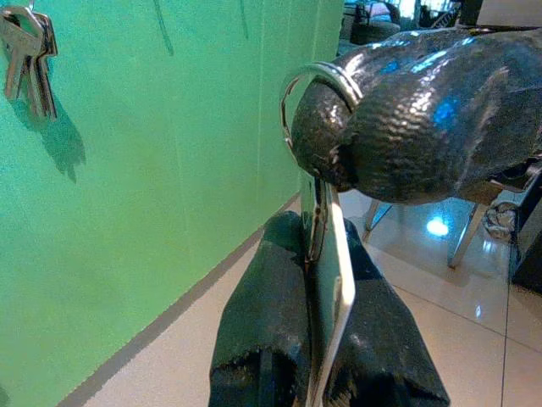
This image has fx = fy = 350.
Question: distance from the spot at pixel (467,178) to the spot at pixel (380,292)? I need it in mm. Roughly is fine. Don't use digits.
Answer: twenty-six millimetres

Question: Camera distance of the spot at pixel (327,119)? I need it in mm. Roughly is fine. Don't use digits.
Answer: sixty-one millimetres

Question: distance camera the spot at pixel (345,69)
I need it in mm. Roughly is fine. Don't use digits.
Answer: sixty-two millimetres

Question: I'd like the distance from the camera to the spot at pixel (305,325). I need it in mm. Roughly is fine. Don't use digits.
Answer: sixty-two millimetres

